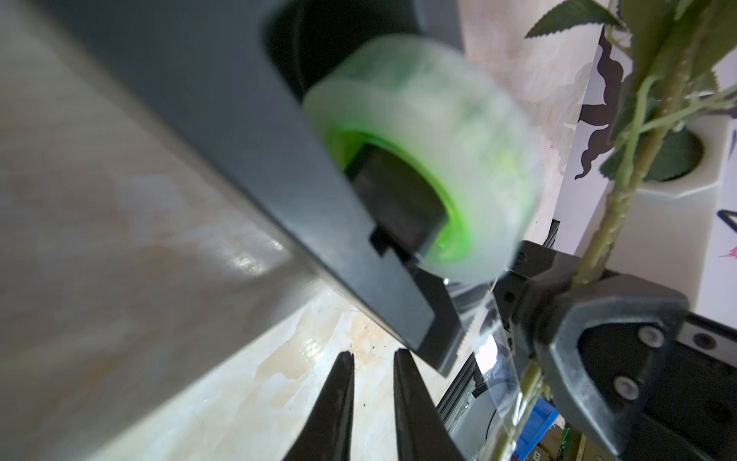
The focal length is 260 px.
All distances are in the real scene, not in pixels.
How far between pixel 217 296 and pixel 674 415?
17.8cm

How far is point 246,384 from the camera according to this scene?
10.0cm

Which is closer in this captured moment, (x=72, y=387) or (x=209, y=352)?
(x=72, y=387)

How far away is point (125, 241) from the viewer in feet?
0.207

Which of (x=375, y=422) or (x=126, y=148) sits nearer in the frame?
(x=126, y=148)

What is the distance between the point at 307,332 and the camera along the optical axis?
11.6 cm

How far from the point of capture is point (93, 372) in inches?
2.57

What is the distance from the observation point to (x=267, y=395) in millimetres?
109

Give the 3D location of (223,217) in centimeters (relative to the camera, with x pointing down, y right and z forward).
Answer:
(-0.1, -4.4, 7.8)

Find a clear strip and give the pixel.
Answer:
(498,360)

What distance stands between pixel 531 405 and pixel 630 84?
0.396ft

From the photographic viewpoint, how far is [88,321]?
6.2 centimetres

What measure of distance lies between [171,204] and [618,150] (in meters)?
0.149

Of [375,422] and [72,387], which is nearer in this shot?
[72,387]

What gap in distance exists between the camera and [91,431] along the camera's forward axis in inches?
2.69

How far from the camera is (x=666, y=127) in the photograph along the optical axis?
0.300 feet

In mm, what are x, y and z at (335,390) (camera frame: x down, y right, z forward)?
(45, -10, 73)

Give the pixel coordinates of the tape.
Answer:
(419, 160)

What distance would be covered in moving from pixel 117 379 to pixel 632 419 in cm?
17.6
